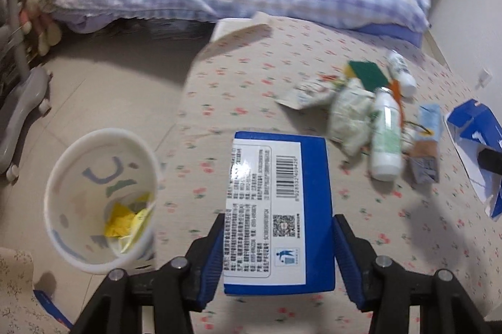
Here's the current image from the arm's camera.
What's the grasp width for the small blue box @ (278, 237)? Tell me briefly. In reality, the small blue box @ (278, 237) is 2.2 in wide.
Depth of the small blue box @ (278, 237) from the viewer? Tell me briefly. Relative to the camera, the small blue box @ (278, 237) sits at a depth of 4.1 in.
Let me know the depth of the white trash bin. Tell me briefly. The camera sees the white trash bin at a depth of 11.1 in.
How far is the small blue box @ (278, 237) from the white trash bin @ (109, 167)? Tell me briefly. Going straight from the small blue box @ (278, 237) to the white trash bin @ (109, 167) covers 12.9 in.
